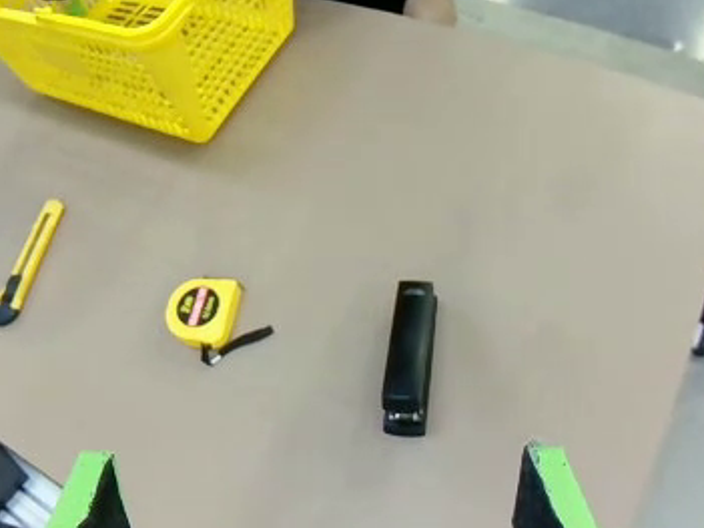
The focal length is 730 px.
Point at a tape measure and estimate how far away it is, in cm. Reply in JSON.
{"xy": [203, 306], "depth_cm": 61.5}
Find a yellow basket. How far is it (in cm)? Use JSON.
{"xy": [163, 49], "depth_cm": 58.2}
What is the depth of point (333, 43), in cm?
78.1
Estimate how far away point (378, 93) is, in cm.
72.9
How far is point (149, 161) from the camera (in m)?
0.740
